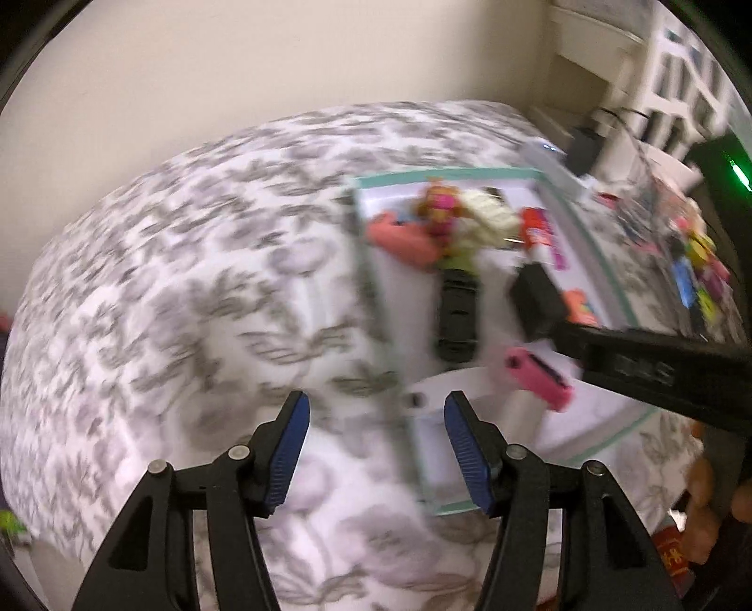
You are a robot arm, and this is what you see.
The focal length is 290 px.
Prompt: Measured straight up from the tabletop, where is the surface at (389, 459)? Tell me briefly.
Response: Its height is 0.0 centimeters.

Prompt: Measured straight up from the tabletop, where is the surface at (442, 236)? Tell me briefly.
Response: It's 3.0 centimeters up.

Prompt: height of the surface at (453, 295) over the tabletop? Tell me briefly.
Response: It's 2.6 centimeters up.

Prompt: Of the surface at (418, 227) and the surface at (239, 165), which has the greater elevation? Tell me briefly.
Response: It's the surface at (418, 227).

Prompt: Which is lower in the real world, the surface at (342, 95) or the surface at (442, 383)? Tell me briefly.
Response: The surface at (342, 95) is lower.

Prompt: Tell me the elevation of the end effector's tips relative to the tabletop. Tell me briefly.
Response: The drop is 7.1 centimeters.

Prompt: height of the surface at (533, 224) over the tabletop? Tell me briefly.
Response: It's 2.2 centimeters up.

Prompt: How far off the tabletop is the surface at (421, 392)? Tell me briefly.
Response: Its height is 4.2 centimeters.

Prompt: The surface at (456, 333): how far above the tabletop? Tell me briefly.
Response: It's 2.8 centimeters up.

